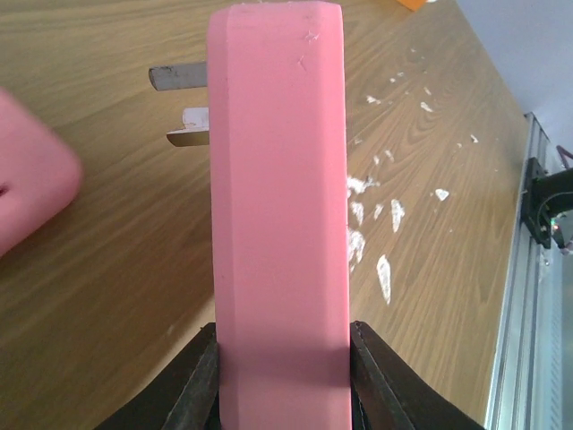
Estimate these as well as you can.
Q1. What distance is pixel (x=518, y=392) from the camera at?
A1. I'd estimate 0.341 metres.

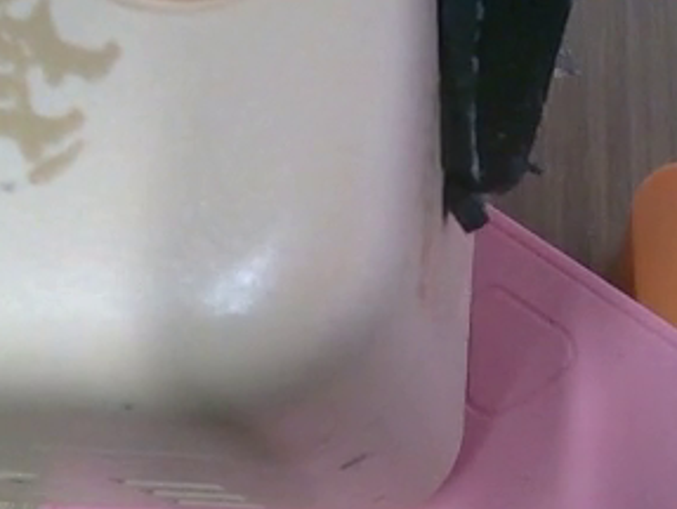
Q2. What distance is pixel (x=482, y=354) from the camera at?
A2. I'd estimate 0.106 metres.

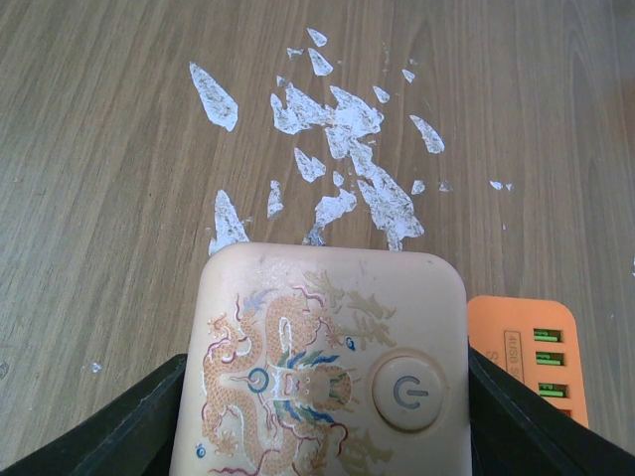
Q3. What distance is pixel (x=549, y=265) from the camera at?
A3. I'd estimate 0.230 metres.

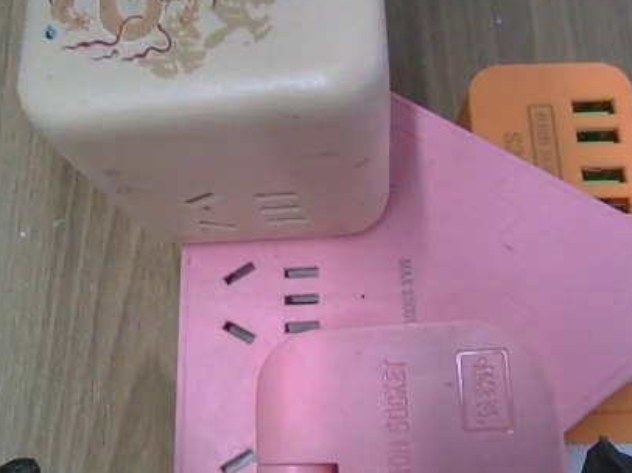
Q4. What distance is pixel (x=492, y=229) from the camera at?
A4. I'd estimate 0.134 metres.

